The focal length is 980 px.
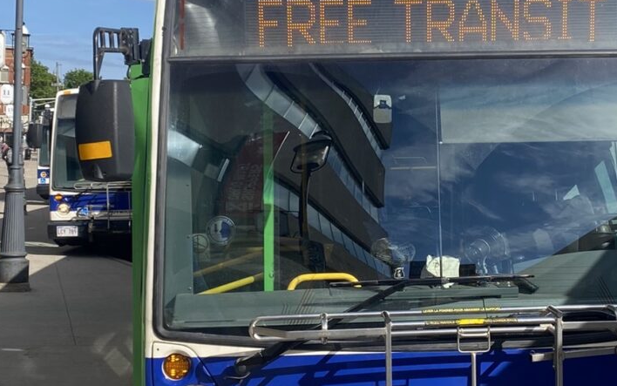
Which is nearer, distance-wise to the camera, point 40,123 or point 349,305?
point 349,305

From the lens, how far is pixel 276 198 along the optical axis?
3.98m

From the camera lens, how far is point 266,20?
13.3ft

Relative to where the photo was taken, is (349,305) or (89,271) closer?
(349,305)

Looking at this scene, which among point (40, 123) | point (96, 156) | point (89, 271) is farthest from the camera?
point (40, 123)

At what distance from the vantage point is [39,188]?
24785mm

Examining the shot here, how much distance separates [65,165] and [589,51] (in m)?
14.8

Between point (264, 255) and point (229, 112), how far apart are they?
60cm

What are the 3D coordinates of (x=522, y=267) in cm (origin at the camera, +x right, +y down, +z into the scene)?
(83, 29, 381)

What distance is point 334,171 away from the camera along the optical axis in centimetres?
398

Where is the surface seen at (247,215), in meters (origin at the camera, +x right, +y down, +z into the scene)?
(-0.24, 0.09, 3.96)

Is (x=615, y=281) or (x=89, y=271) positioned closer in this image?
(x=615, y=281)

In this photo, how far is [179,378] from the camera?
3750 millimetres

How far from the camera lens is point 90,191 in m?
17.5

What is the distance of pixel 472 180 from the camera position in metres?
3.90

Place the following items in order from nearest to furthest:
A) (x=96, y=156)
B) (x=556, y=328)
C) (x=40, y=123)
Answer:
1. (x=556, y=328)
2. (x=96, y=156)
3. (x=40, y=123)

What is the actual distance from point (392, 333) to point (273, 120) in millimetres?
1031

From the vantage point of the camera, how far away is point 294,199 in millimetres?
3971

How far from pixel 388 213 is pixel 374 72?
23.2 inches

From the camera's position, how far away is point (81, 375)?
322 inches

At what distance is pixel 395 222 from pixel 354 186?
232mm

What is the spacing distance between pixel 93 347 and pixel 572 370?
6362 mm

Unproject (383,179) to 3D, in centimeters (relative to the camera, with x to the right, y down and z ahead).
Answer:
(30, -5, 389)
